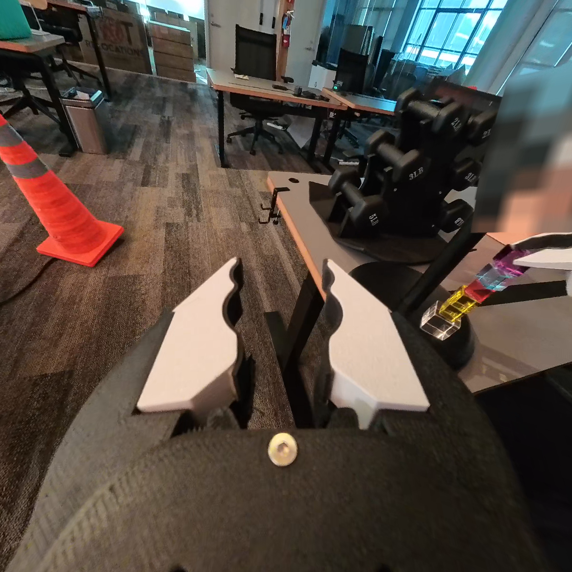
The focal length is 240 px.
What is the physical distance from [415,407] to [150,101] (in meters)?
4.79

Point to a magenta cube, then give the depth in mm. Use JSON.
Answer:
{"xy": [507, 261], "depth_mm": 281}

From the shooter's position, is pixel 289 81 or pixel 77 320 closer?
pixel 77 320

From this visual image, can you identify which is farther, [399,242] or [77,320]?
[77,320]

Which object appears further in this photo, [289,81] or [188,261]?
[289,81]

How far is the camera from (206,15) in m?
4.17

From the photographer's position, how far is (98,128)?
78.83 inches

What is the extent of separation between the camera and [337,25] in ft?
15.51

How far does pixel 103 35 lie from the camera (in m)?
4.13

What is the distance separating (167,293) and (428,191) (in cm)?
118.2

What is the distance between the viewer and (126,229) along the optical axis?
1506 millimetres

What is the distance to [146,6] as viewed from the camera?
4000mm

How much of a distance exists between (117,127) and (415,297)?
348.3 cm

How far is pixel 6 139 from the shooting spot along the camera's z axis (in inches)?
34.28

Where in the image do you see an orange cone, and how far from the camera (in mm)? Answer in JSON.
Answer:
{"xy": [46, 192], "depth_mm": 1022}

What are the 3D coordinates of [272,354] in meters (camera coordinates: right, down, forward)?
(-0.064, 0.313, 1.105)

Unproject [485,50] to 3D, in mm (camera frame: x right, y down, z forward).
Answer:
(3839, -4532, 4619)

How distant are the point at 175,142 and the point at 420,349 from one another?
3.25 metres

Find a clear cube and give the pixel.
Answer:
(439,322)

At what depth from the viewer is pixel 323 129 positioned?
11.382 ft

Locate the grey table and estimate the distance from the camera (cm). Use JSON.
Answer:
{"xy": [299, 200], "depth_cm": 69.4}
